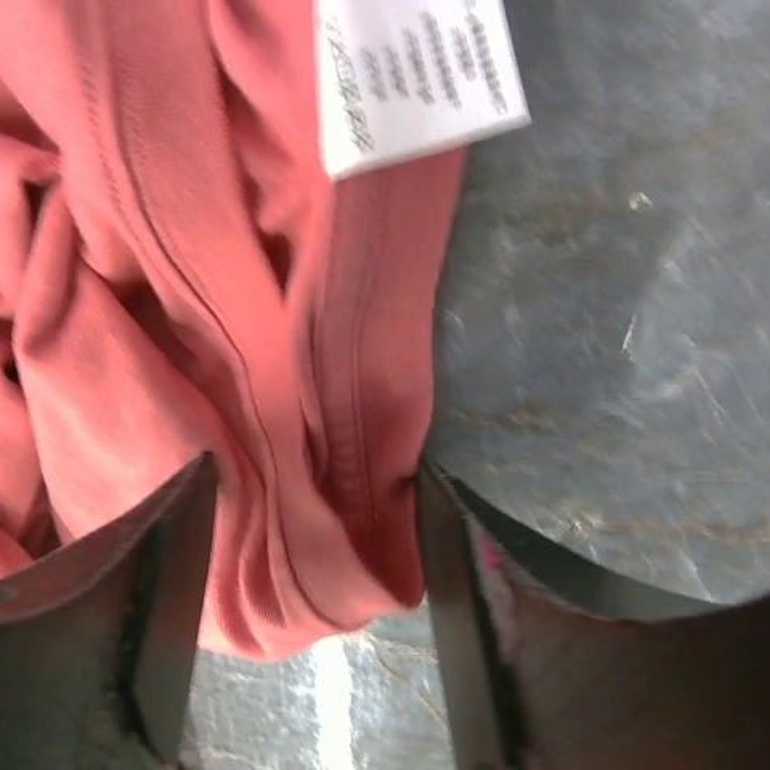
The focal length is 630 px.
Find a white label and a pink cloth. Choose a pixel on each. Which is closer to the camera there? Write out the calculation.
White label: pixel (419, 79), depth ≈ 9.8 cm
Pink cloth: pixel (95, 271), depth ≈ 13.7 cm
Depths: 9.8 < 13.7
Answer: white label
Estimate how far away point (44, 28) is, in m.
0.106
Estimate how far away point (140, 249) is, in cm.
12.4
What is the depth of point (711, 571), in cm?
13.8
